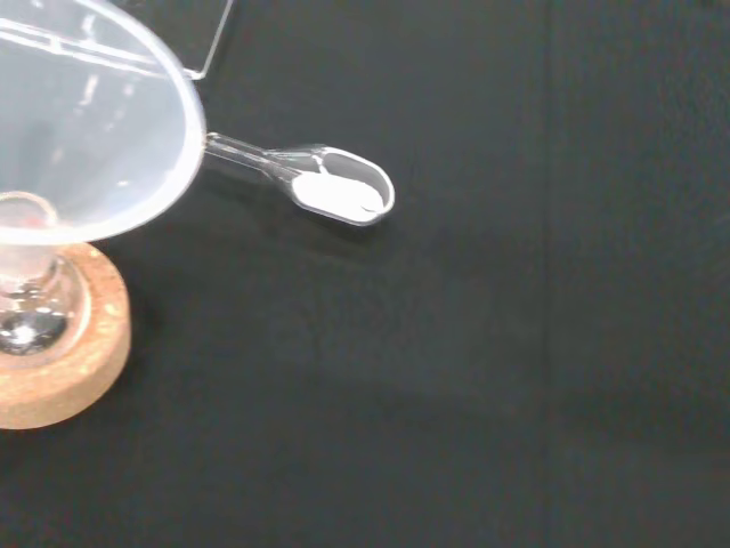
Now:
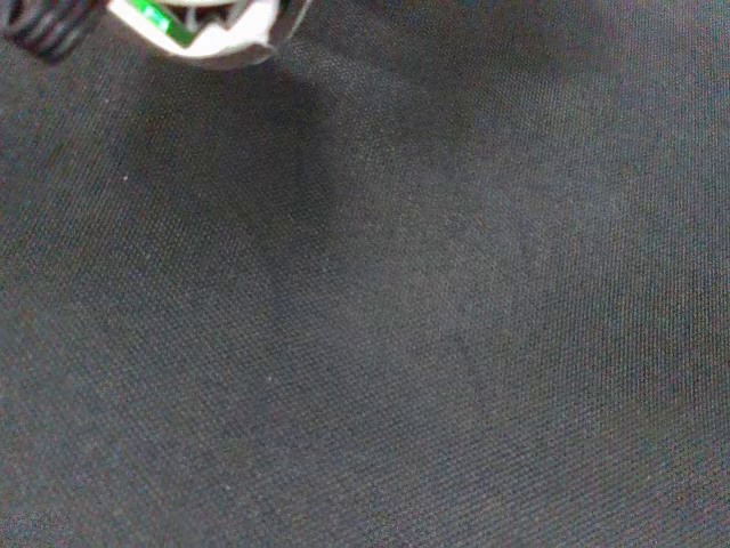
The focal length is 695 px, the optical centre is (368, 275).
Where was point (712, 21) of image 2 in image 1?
[476, 227]
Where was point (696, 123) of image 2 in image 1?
[465, 271]
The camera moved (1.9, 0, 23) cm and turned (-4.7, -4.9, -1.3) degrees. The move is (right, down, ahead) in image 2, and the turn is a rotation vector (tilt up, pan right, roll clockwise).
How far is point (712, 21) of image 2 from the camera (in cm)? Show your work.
In image 1: (476, 227)
Lens distortion: small
With the camera's turn undone = (476, 227) rotated by (4.7, 4.9, 1.3) degrees = (541, 171)
Shift in x = 541 - 712 = -171 px
Pixels from centre = 541 - 368 = 173 px
Depth = (focal length * move right - pixels from centre * move ahead) / shift = (695 * 1.9 - 173 * 23) / (-171) = (1320.5 - 3979) / (-171) = -2658.5 / (-171) = 15.5 cm
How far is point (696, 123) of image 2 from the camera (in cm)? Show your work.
In image 1: (465, 271)
Lens distortion: small
With the camera's turn undone = (465, 271) rotated by (4.7, 4.9, 1.3) degrees = (528, 216)
Shift in x = 528 - 696 = -168 px
Pixels from centre = 528 - 368 = 160 px
Depth = (focal length * move right - pixels from centre * move ahead) / shift = (695 * 1.9 - 160 * 23) / (-168) = (1320.5 - 3680) / (-168) = -2359.5 / (-168) = 14.0 cm
